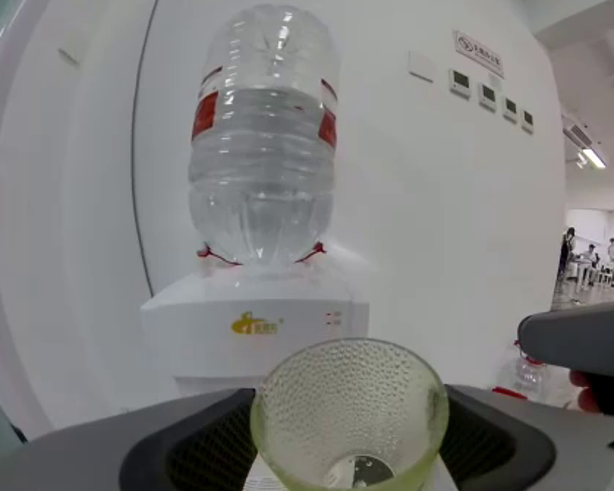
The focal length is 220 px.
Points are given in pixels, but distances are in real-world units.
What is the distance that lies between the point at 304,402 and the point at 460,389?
2.99 inches

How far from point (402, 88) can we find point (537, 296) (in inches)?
43.20

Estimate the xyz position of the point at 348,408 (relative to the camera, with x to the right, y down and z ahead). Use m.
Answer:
(0.018, 0.082, 0.093)

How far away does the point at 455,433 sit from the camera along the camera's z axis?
0.057 m

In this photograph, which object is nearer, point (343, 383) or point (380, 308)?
point (343, 383)

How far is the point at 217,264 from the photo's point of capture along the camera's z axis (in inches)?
13.65

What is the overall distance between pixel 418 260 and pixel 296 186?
0.463 metres

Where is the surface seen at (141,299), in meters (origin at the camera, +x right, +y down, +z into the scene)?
(-0.422, 0.123, 0.497)

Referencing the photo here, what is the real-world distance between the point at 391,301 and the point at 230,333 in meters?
0.489

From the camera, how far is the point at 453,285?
62.4 centimetres

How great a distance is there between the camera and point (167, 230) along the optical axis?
19.65 inches

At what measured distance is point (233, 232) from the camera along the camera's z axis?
1.070ft

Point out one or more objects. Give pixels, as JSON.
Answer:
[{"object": "pale green dimpled glass cup", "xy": [349, 421]}]

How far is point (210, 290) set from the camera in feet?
0.951

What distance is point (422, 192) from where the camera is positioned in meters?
0.587

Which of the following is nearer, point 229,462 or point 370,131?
point 229,462

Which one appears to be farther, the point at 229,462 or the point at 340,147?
the point at 340,147

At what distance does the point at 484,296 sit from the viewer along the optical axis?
64.8cm
